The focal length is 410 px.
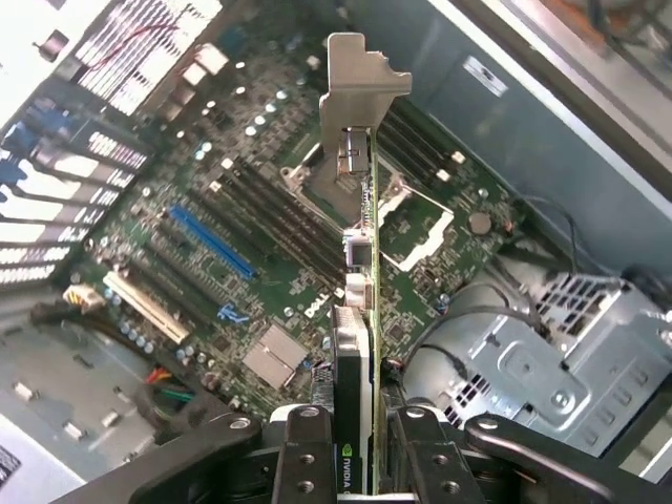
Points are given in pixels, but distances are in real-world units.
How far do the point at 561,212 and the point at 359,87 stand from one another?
0.275 metres

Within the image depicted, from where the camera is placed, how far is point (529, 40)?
0.720 feet

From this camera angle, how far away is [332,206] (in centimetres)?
36.8

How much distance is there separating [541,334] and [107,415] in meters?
0.323

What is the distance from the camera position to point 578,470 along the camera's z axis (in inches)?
3.17

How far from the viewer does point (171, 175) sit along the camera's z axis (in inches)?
14.43

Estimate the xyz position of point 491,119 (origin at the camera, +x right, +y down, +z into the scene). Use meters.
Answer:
(0.113, -0.099, 0.297)

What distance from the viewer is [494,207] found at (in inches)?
14.71

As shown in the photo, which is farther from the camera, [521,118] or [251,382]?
[251,382]

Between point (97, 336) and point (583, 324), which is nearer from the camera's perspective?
point (583, 324)

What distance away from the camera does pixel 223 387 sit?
374 millimetres

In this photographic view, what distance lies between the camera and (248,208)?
0.366 m

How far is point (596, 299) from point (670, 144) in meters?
0.206

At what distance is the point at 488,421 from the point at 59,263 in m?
0.376

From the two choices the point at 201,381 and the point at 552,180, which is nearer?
the point at 552,180

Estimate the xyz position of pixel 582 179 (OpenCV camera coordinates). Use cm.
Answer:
(16.2, -5.1, 26.9)

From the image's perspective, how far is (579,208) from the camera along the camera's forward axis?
0.309 m

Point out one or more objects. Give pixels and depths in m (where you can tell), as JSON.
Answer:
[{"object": "motherboard", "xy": [209, 316], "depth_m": 0.370}, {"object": "bare processor socket", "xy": [410, 222], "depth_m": 0.373}, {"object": "silver bracket", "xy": [357, 95]}, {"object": "gpu", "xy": [364, 316]}]
